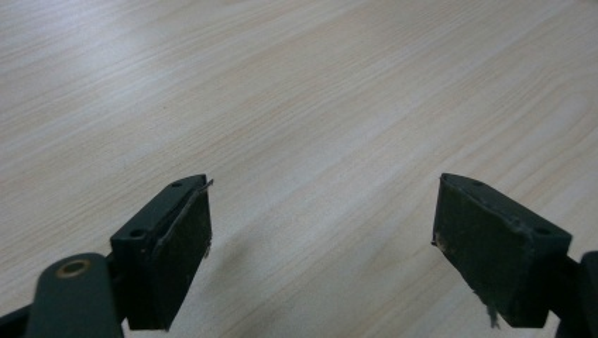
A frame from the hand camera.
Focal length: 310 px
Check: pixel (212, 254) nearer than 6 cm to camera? Nope.
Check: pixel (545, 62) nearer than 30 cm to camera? Yep.
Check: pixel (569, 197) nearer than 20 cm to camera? Yep.
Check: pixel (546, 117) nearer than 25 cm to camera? Yep.
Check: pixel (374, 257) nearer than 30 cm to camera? Yep.
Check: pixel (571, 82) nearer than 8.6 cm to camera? Nope.
